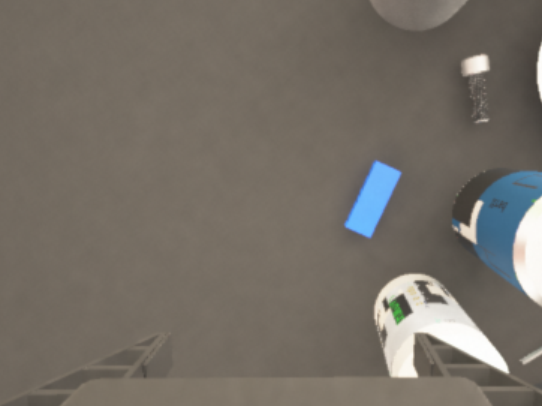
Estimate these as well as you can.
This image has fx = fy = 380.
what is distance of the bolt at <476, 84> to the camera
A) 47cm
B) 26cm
B) 26cm
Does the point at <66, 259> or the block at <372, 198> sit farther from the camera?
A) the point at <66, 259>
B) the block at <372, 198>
A) the point at <66, 259>
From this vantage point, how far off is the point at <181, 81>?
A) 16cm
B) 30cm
B) 30cm
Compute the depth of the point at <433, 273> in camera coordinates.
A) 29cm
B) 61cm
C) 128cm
A) 29cm
